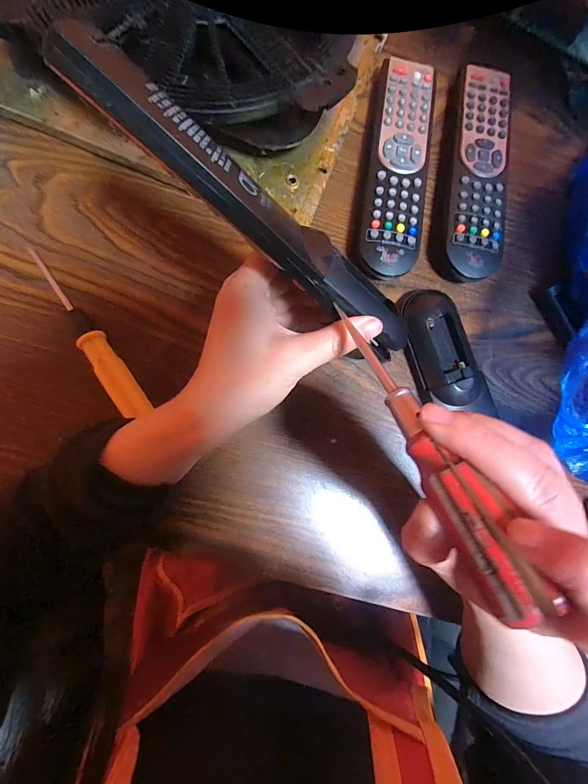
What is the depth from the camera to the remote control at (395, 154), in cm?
28.4
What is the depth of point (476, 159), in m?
0.279
